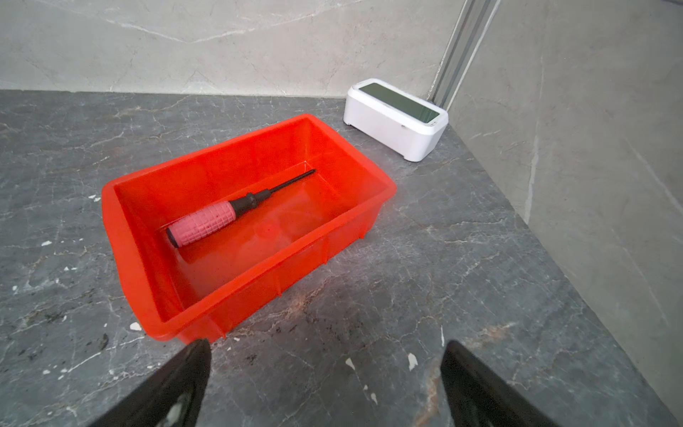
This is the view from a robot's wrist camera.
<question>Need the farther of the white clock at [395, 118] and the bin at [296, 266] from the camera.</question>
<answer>It would be the white clock.</answer>
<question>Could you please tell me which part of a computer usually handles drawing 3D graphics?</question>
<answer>The graphics processor (GPU).</answer>
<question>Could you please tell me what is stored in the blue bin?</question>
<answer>The bin is actually red, and it holds a screwdriver.</answer>
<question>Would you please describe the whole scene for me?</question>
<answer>An open red plastic bin holding a screwdriver sits on a dark grey, marble-patterned surface scattered with small white flecks. Behind it, near the corner where two light grey walls meet, is a white device with a dark panel on top. Two dark gripper fingers reach in from the bottom edge of the view.</answer>
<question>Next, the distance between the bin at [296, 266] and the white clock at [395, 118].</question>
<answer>22.8 cm</answer>
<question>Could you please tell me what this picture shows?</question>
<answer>A screwdriver lies in a red plastic bin on a dark marbled surface, with a white device that has a dark display panel nearby.</answer>
